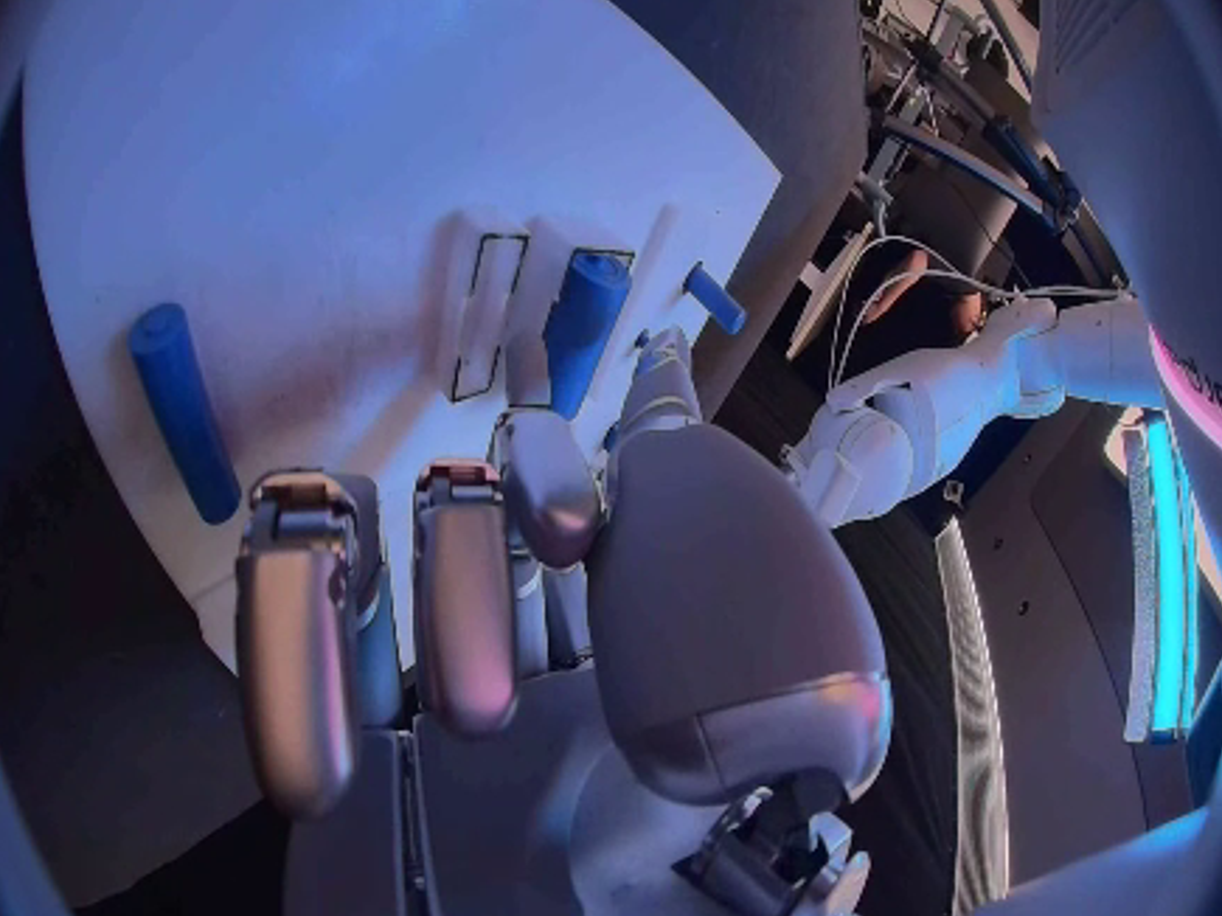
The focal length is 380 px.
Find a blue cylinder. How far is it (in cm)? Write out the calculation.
Pixel: (594, 290)
Edges: (549, 321), (604, 342)
Size in pixels = √((604 - 549)² + (342 - 321)²) = 59 px
Real size ≈ 2.2 cm
Distance = focal length × real size / size in pixels = 380 × 2.2 / 59 = 14.2 cm
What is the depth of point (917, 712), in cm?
118.7
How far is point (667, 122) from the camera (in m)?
0.141
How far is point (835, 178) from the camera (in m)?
0.411
